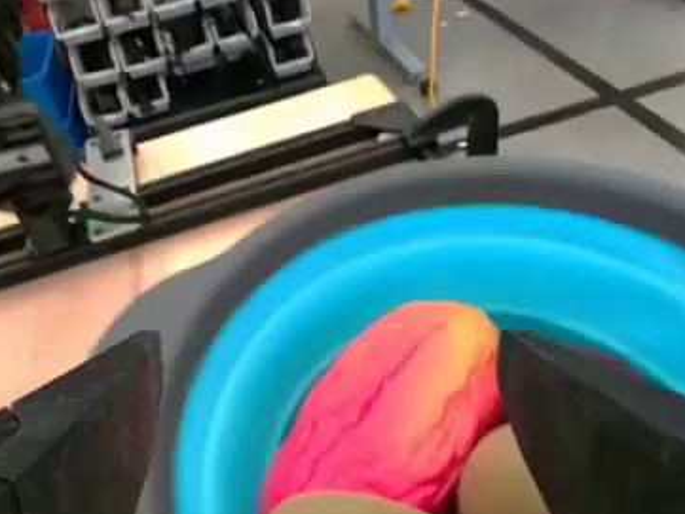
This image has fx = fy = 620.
| depth to the spot at x=604, y=230 (feet) | 0.7 |
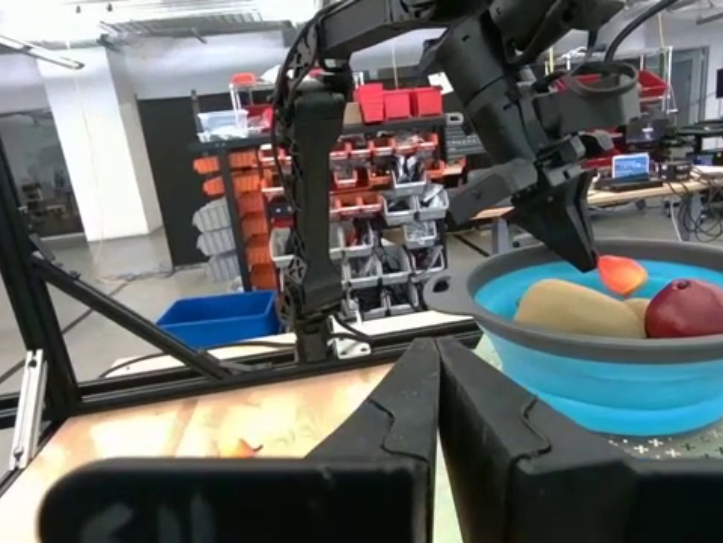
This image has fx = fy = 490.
| depth to the spot at x=83, y=344 (feet) | 10.4 |
